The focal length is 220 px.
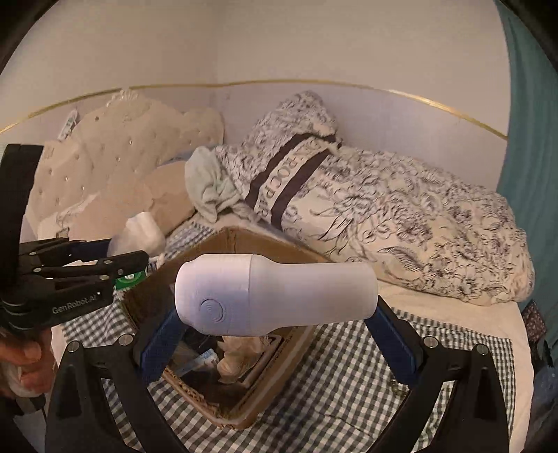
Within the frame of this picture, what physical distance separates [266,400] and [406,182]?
66.6cm

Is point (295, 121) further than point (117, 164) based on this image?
No

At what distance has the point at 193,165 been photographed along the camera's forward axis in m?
0.73

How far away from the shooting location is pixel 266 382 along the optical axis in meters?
0.18

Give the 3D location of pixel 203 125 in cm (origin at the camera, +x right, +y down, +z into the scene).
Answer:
(-56.2, -80.7, 138.6)

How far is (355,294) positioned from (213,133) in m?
1.70

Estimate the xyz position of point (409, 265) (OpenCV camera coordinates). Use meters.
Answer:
(0.320, 0.076, 0.456)

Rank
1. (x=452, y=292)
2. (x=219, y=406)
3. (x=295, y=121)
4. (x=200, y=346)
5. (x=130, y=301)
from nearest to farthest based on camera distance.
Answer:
(x=219, y=406) < (x=130, y=301) < (x=200, y=346) < (x=452, y=292) < (x=295, y=121)

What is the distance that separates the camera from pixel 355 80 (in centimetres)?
92.3

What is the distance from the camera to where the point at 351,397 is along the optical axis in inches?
10.42

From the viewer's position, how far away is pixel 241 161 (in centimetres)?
64.8

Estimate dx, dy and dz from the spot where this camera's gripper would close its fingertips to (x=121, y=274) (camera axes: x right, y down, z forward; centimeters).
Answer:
(-12.3, -0.5, 0.4)

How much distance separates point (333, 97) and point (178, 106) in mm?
1053

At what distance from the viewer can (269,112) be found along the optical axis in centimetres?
82.7

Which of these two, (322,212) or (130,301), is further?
(322,212)

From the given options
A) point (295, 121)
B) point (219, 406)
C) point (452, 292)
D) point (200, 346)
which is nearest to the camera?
point (219, 406)

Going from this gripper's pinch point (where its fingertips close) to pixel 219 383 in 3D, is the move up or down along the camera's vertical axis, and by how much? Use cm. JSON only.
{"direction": "down", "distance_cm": 18.4}

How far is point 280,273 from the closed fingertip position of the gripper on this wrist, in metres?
0.04

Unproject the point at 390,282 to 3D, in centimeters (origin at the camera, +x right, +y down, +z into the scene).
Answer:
(28.9, 12.5, 49.4)

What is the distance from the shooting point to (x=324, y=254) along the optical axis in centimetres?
55.2

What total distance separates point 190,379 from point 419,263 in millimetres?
539

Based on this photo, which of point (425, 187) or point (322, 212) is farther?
point (425, 187)

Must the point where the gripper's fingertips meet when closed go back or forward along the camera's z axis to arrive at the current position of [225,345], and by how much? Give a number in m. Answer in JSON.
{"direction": "forward", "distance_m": 0.171}

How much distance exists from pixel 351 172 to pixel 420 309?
42.6 cm

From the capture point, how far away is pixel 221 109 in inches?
59.26

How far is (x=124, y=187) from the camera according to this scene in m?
0.60
